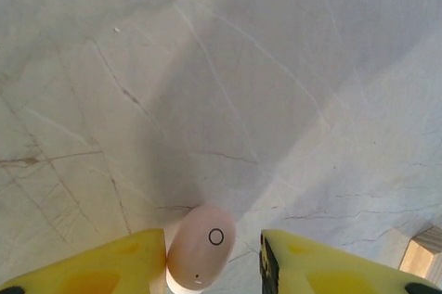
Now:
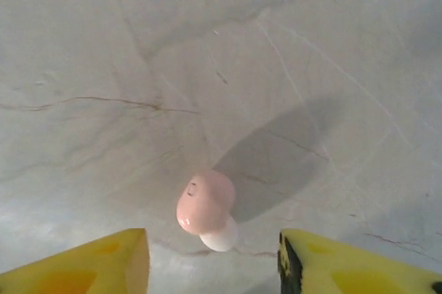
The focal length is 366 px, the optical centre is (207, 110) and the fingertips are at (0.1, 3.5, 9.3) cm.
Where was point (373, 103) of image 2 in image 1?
[302, 93]
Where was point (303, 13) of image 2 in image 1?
out of view
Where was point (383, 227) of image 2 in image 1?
[298, 208]
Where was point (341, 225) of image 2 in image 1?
[264, 220]
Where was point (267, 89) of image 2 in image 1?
[192, 100]
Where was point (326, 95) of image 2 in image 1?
[258, 93]
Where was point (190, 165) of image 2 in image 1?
[97, 221]
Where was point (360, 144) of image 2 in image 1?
[287, 138]
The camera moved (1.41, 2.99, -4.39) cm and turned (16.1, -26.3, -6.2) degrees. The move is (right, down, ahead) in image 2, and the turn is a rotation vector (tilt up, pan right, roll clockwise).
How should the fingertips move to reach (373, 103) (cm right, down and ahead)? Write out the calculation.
In image 1: (302, 93)
Lens distortion: small
With the camera's turn undone = (302, 93) rotated by (-16.1, 26.3, 6.2) degrees = (528, 235)
Disparity in x = 528 - 373 = 155 px
Pixels from centre = 528 - 207 = 321 px
Depth = (focal length * move right - pixels from centre * move ahead) / disparity = (366 * 1.41 - 321 * (-4.39)) / 155 = (516.06 - (-1409.19)) / 155 = 1925.25 / 155 = 12.4 cm
Right of the camera = (x - centre x) * depth / focal length = (373 - 207) * 12.4 / 366 = 5.6 cm
Down from the camera = (y - centre y) * depth / focal length = (103 - 110) * 12.4 / 366 = -0.2 cm
From the fingertips = (right, down, depth) - fingertips = (5.6, -0.2, 12.4) - (0.1, 3.5, 9.3) = (5.5, -3.7, 3.1) cm
Between the fingers? no
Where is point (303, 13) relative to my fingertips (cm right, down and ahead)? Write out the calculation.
In image 1: out of view, so can't triangulate
Estimated depth ~ 11.9 cm
Right of the camera = (x - centre x) * depth / focal length = (303 - 207) * 11.9 / 366 = 3.1 cm
Down from the camera = (y - centre y) * depth / focal length = (13 - 110) * 11.9 / 366 = -3.2 cm
From the fingertips = (right, down, depth) - fingertips = (3.1, -3.2, 11.9) - (0.1, 3.5, 9.3) = (3.0, -6.7, 2.6) cm
Between the fingers? no
